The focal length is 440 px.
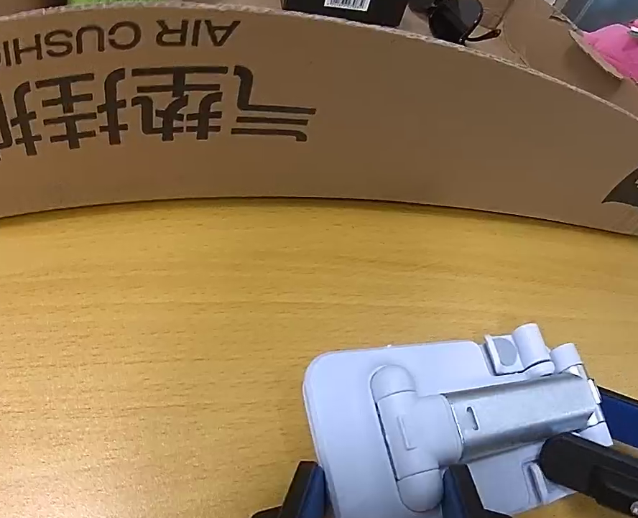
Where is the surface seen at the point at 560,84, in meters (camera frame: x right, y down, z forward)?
(0.088, -0.073, 0.144)

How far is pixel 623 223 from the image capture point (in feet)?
0.766

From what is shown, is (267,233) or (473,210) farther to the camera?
(473,210)

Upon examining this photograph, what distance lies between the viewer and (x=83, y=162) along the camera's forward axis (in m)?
0.143

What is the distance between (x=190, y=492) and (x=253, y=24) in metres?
0.136

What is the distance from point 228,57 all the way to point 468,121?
9.2 centimetres

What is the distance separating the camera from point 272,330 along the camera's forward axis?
0.490ft

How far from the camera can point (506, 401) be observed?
12.2cm

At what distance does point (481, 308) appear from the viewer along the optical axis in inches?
6.96

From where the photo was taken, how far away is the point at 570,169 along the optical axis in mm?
188

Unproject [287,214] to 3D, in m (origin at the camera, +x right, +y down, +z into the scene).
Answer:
(-0.013, -0.019, 0.185)

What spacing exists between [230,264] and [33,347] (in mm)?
79

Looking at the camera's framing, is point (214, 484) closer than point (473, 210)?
Yes

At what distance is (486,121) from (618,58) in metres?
0.434

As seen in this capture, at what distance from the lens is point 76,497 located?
0.101m

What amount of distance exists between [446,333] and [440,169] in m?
0.070

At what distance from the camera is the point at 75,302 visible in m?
0.140

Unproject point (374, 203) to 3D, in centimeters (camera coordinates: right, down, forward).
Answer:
(2.5, -2.6, 20.1)

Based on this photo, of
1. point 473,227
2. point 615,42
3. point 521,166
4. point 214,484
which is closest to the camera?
point 214,484

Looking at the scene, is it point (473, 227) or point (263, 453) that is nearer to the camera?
point (263, 453)

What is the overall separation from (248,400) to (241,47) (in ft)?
0.358

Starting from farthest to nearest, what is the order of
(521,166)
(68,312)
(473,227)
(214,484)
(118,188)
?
(473,227), (521,166), (118,188), (68,312), (214,484)

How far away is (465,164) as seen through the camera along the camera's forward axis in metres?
0.180
